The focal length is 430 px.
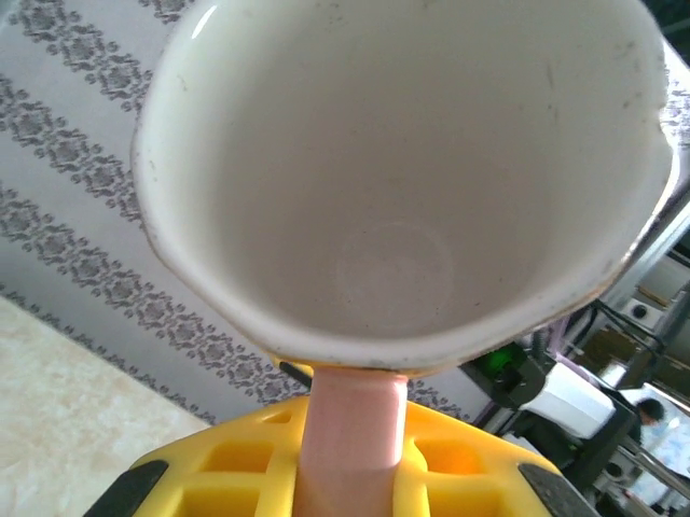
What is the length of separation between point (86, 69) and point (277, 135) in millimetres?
658

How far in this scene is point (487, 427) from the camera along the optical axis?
0.770 metres

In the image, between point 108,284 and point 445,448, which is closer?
point 445,448

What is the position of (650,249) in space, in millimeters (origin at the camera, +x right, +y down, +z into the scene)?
(545, -22, 730)

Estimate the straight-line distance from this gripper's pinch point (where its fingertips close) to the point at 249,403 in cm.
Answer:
69.0

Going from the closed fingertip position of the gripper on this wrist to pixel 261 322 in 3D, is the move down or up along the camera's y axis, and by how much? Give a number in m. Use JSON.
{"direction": "up", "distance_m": 0.026}

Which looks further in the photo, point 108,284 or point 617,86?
point 108,284

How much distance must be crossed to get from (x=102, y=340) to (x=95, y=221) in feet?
0.638

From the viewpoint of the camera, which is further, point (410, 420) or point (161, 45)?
point (161, 45)

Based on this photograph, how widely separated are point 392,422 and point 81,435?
0.543m

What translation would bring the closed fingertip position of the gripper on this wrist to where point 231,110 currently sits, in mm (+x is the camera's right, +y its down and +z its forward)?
(-25, -69, 3)

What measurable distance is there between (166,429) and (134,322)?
191 mm

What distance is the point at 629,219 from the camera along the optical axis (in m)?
0.055

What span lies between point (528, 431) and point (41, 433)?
54.8 centimetres

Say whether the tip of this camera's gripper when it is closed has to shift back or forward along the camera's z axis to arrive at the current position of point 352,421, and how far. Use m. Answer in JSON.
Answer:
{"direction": "back", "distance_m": 0.031}

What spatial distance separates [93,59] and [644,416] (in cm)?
86.8

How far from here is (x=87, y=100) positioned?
61.1 cm

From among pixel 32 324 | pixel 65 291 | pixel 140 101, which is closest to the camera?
pixel 32 324

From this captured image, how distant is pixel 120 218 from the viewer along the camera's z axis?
0.650 meters

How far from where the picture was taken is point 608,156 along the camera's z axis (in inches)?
2.57

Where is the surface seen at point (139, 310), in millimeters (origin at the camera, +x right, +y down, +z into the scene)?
(-320, 79, 681)

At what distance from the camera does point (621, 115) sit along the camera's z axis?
6.5 centimetres

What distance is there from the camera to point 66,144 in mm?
620

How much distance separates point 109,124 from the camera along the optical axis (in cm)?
62.1

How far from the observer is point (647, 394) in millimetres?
536

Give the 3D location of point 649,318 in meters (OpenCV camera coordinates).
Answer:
(0.523, 0.094, 0.704)

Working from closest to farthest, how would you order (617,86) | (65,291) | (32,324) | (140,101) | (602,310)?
(617,86), (32,324), (140,101), (65,291), (602,310)
